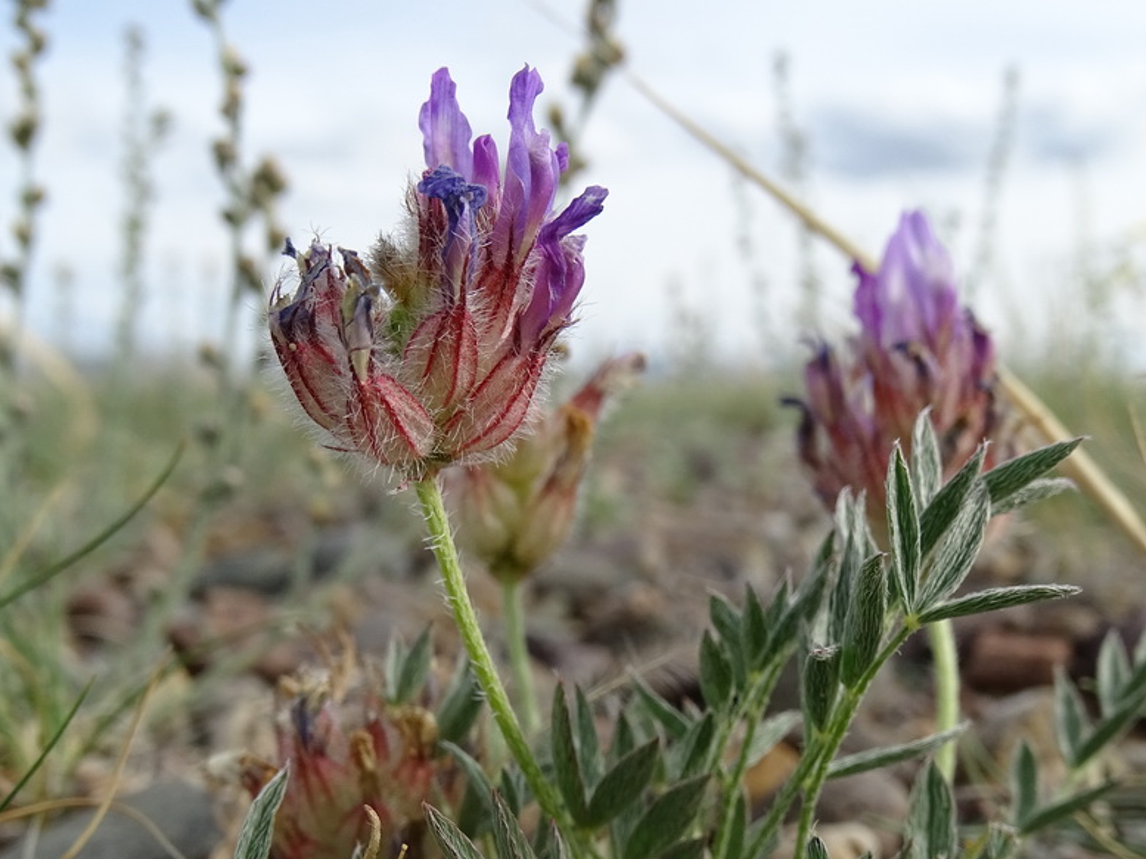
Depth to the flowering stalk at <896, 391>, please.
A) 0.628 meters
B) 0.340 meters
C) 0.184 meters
C

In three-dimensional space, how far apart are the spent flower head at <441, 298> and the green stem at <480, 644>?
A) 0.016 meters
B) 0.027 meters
B

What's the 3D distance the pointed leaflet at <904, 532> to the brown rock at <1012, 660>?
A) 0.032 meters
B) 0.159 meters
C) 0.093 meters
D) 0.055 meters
B

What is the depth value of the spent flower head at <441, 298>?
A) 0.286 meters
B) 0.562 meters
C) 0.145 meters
C

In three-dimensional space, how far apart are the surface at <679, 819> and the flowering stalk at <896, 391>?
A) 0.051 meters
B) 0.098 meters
A

